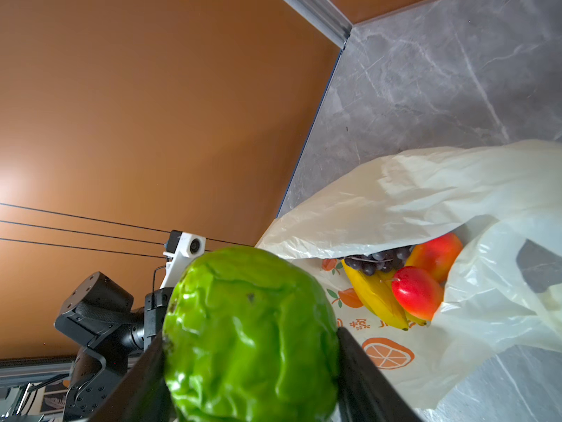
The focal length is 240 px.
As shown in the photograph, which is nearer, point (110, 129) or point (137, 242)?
point (110, 129)

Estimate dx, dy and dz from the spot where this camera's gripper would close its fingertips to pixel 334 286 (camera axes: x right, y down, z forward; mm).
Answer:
(106, 83, 361)

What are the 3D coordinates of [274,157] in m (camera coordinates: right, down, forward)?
(-0.025, -0.146, 0.685)

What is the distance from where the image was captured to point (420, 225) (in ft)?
0.675

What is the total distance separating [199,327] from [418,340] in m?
0.331

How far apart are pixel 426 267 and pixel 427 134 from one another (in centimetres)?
20.5

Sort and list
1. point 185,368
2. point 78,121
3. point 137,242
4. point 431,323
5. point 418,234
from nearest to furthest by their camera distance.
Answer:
point 185,368 → point 418,234 → point 431,323 → point 78,121 → point 137,242

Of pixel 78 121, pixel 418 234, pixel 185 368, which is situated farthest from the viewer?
pixel 78 121

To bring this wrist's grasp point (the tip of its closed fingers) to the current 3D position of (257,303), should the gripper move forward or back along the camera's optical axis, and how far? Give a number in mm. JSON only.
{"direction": "back", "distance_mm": 22}

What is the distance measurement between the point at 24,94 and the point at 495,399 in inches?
32.30

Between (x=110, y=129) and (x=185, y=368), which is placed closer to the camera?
(x=185, y=368)

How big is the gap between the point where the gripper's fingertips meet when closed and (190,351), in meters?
0.033

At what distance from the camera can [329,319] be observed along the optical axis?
0.083 m

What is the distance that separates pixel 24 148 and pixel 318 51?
703mm

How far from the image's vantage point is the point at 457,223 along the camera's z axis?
7.54 inches

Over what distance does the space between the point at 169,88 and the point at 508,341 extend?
0.630 meters

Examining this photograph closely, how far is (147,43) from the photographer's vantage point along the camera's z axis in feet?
1.488

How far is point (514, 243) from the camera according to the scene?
0.198m

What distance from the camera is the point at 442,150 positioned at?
0.234 m

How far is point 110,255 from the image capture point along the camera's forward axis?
1.822 feet

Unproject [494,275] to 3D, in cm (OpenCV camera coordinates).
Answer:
(17.8, 5.1, 22.0)

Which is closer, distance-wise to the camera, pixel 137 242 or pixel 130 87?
pixel 130 87

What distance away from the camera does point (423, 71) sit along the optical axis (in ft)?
1.414

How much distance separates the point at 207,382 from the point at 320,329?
1.43 inches

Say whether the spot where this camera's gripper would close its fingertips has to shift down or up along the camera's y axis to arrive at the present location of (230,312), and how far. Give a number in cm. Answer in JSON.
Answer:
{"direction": "up", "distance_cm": 1.9}

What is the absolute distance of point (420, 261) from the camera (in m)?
0.335

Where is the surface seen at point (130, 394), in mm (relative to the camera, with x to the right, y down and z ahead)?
(-39, 44, 58)
